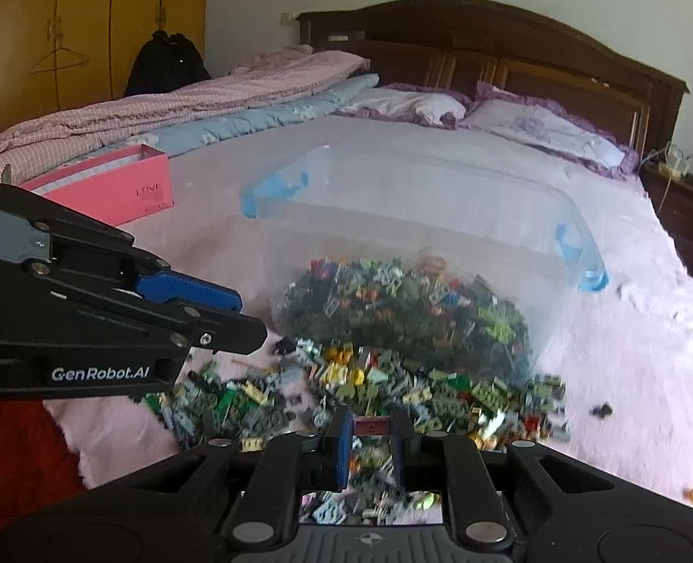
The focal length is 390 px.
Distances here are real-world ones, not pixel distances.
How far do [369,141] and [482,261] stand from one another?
0.976m

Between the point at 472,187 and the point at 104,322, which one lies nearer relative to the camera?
the point at 104,322

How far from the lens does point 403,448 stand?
99 millimetres

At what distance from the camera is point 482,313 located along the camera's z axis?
0.292 m

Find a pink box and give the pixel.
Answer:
(117,190)

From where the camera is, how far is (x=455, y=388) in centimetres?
30.5

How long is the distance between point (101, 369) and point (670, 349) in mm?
556

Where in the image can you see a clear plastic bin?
[420, 216]

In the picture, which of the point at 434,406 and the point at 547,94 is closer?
the point at 434,406

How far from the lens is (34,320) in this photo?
0.078 meters

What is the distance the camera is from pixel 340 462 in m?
0.094

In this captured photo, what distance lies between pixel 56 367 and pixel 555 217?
1.378ft

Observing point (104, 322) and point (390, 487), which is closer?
point (104, 322)

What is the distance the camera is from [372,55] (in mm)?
1941

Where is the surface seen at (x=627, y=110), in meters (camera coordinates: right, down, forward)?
(1.293, -0.855, 1.402)

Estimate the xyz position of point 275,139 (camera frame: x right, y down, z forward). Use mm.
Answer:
(-221, -438, 1153)

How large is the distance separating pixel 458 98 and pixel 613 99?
772mm

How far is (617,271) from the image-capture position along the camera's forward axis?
54.7 centimetres

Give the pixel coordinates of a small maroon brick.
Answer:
[371,425]

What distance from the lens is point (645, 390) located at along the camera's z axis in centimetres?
31.5
